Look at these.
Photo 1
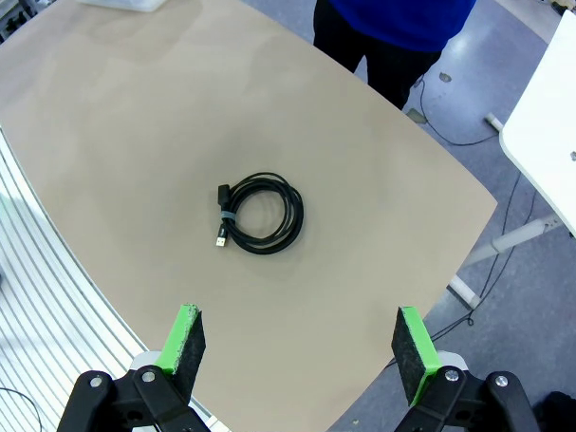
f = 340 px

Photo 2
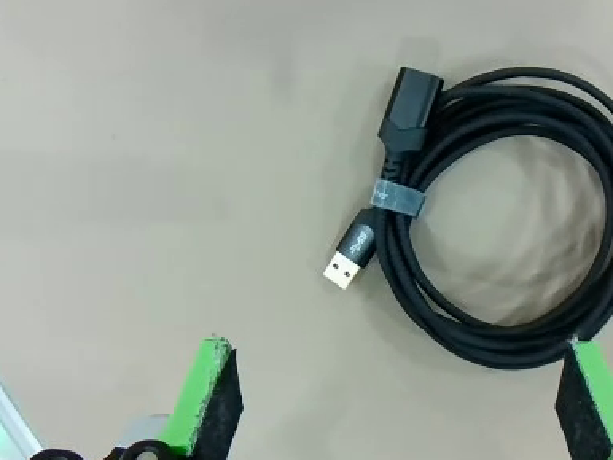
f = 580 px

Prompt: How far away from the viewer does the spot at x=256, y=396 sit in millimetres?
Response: The image puts the spot at x=256, y=396 at a depth of 267 mm.

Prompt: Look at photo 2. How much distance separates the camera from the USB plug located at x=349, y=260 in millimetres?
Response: As far as I can tell, the USB plug located at x=349, y=260 is 239 mm from the camera.

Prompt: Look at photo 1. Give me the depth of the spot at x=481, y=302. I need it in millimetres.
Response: Looking through the camera, the spot at x=481, y=302 is about 1426 mm away.

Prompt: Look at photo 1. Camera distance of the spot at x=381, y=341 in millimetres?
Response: The distance between the camera and the spot at x=381, y=341 comes out to 482 mm.

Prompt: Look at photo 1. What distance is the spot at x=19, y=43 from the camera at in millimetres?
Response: In camera coordinates, the spot at x=19, y=43 has a depth of 635 mm.

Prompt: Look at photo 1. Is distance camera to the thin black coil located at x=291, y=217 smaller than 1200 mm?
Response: yes

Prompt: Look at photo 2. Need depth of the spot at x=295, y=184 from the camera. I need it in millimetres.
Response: The camera sees the spot at x=295, y=184 at a depth of 244 mm.

